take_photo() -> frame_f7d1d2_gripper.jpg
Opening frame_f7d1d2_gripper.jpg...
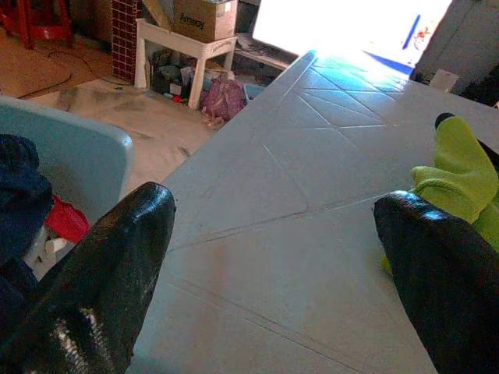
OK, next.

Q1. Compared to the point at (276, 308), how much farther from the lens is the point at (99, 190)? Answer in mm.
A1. 285

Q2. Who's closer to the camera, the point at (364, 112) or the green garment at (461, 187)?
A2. green garment at (461, 187)

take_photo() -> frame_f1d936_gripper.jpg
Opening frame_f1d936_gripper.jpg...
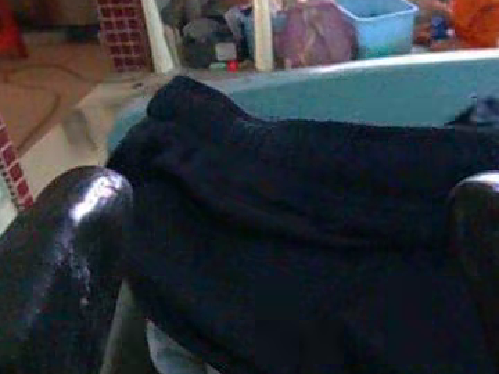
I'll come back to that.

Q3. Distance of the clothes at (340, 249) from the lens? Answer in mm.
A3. 238

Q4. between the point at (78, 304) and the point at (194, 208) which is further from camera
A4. point at (194, 208)

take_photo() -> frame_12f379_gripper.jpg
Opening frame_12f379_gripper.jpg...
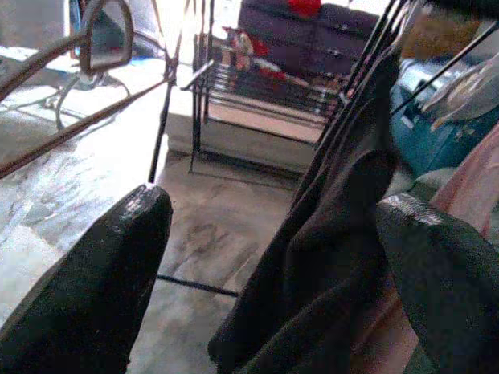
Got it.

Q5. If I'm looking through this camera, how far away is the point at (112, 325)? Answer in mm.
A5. 66

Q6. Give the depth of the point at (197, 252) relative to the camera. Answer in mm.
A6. 1056

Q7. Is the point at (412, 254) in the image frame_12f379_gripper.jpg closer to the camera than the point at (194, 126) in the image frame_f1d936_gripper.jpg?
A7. yep

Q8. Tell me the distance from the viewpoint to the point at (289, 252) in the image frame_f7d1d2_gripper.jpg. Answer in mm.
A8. 175

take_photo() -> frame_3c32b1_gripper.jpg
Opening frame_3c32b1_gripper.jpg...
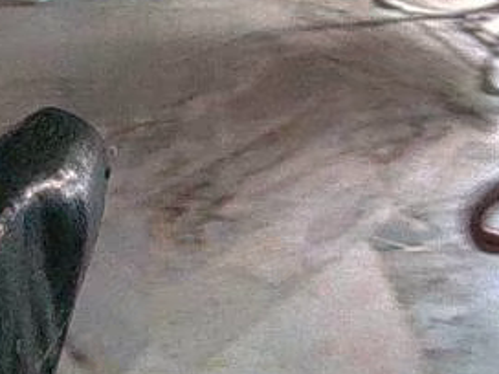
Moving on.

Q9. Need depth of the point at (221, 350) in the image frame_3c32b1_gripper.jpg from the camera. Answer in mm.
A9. 1026

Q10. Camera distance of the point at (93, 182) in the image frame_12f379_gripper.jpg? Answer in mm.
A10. 1239

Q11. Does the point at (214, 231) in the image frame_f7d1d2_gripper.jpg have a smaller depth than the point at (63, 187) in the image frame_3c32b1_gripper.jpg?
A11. nope

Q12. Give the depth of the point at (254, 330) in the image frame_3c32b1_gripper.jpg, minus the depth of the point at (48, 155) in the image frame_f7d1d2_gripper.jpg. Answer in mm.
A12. 642

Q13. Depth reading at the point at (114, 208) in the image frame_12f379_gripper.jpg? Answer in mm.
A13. 79

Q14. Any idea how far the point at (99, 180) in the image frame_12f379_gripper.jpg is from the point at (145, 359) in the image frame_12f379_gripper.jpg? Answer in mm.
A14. 736

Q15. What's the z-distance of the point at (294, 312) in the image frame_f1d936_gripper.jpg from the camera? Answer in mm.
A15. 229

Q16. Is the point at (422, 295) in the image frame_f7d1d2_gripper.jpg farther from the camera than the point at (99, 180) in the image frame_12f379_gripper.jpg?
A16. nope

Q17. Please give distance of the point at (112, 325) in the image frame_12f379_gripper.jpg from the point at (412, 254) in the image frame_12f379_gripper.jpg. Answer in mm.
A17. 71

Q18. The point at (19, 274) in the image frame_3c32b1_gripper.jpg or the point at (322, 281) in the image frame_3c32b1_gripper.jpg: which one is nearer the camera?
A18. point at (19, 274) in the image frame_3c32b1_gripper.jpg

